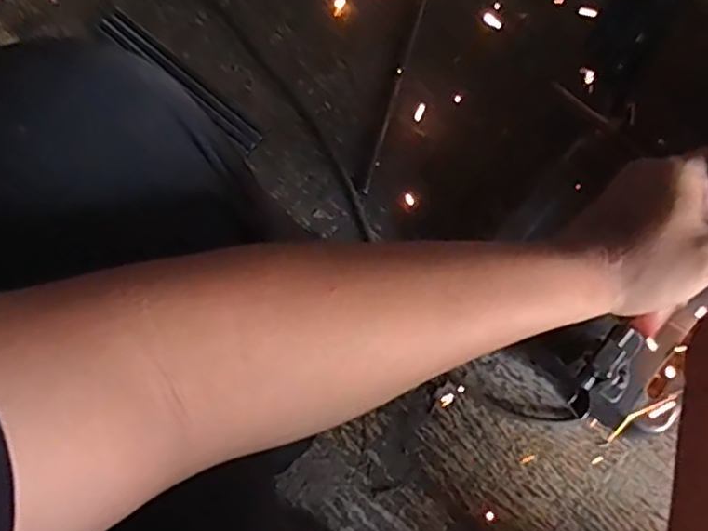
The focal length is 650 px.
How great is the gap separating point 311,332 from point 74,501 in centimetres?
10.3

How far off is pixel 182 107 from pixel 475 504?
0.50 meters

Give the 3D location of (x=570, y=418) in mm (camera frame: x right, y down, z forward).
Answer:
(230, 162, 677)

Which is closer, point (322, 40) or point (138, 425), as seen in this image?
point (138, 425)

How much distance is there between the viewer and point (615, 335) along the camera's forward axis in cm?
60.9

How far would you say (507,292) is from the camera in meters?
0.32

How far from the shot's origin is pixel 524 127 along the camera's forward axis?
730mm

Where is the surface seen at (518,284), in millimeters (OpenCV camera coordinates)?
(81, 9, 317)

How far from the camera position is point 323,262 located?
291 millimetres

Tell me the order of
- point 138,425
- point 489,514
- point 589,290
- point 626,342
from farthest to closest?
point 489,514 > point 626,342 > point 589,290 > point 138,425

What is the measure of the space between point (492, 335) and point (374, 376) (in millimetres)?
68

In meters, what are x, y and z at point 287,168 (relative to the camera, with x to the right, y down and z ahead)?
(-0.080, -0.117, 0.800)

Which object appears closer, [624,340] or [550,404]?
[624,340]

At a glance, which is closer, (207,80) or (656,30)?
(656,30)

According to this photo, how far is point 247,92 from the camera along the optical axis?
2.704 ft

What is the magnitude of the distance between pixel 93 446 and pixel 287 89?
2.190ft

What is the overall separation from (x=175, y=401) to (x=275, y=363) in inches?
1.61

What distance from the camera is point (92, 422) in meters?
0.22

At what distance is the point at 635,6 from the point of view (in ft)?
1.60

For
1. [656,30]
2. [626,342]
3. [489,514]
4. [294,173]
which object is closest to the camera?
[656,30]

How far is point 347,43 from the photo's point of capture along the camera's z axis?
838 millimetres

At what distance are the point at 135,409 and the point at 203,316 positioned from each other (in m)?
0.04

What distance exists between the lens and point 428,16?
0.82 metres
